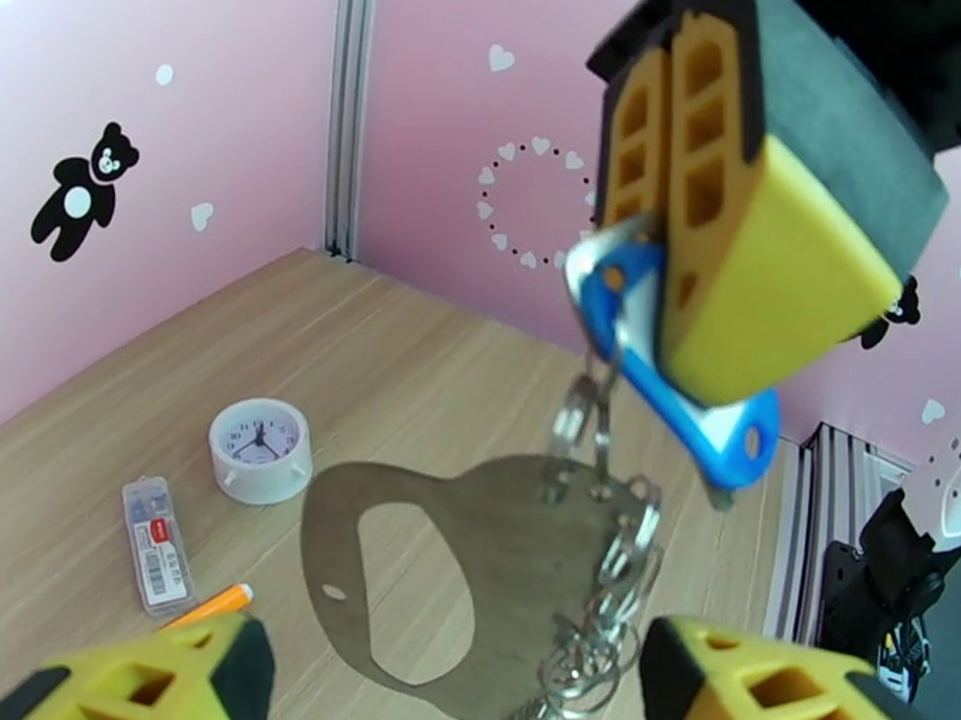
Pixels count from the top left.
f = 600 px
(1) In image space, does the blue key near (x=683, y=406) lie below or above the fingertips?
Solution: The blue key near (x=683, y=406) appears above the fingertips in the photo.
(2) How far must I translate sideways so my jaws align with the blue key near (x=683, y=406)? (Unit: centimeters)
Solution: 3.2 cm right, roughly.
